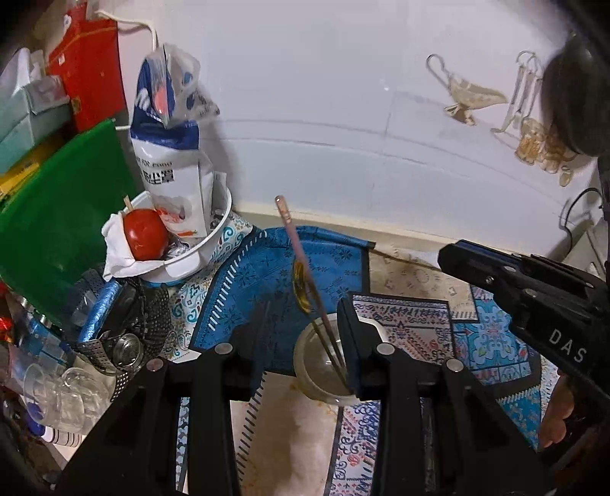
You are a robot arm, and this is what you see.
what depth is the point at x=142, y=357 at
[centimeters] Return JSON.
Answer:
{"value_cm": 21.7}
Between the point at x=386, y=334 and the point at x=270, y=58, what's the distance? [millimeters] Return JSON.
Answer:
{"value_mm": 398}
